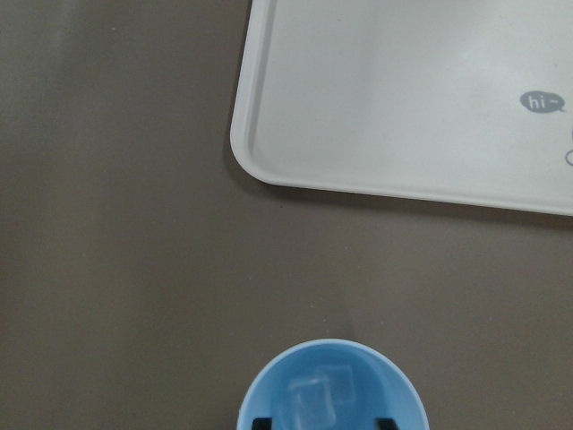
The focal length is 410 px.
Find the depth of pixel (377, 327). Use metres. Answer in JSON. Answer: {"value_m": 0.252}
How far away from the viewer does pixel (315, 96) sit? Use metres. Answer in JSON. Answer: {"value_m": 0.287}
Work out how far pixel (315, 96) is from pixel (6, 382). Use metres. Answer in JSON. Answer: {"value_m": 0.272}
For this photo, is pixel (6, 382) or pixel (66, 73) closer to the camera? Answer in JSON. Answer: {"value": "pixel (6, 382)"}
